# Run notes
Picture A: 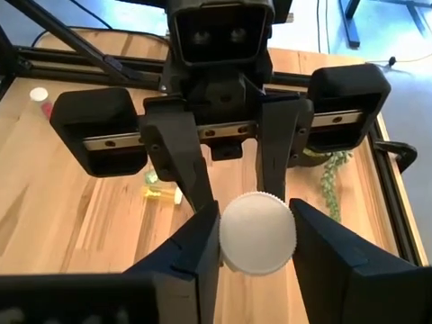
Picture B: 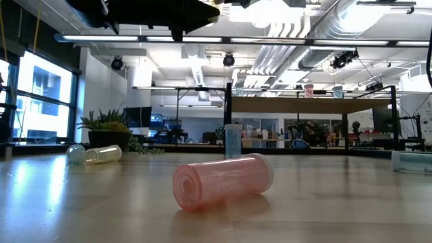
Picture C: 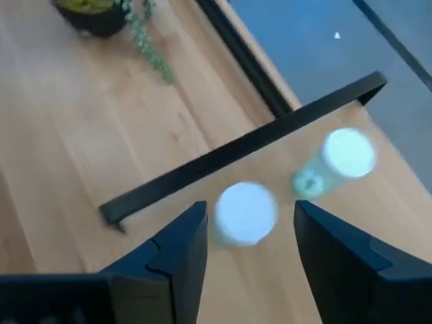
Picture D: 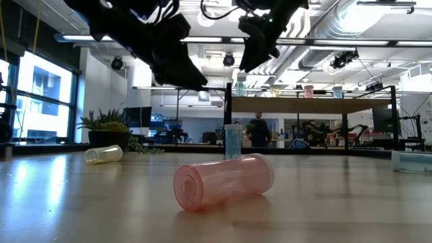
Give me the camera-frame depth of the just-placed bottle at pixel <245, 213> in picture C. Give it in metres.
0.129 meters.
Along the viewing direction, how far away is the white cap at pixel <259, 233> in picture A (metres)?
0.093 meters.
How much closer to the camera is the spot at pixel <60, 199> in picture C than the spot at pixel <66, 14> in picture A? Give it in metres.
0.352 meters.
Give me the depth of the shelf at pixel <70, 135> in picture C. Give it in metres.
0.361 meters.
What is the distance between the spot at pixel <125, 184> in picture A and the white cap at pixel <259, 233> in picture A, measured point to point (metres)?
0.433 meters.
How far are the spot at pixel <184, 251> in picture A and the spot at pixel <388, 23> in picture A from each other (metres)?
3.051 meters.
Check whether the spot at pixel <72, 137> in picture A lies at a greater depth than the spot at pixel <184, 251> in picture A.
Yes.
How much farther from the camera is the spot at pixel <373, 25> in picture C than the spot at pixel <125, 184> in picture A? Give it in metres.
1.147 meters.
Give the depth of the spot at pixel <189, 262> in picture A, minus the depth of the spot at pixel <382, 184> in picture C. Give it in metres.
-0.139 meters.
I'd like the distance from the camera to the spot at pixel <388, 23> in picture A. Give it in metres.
2.435 meters.
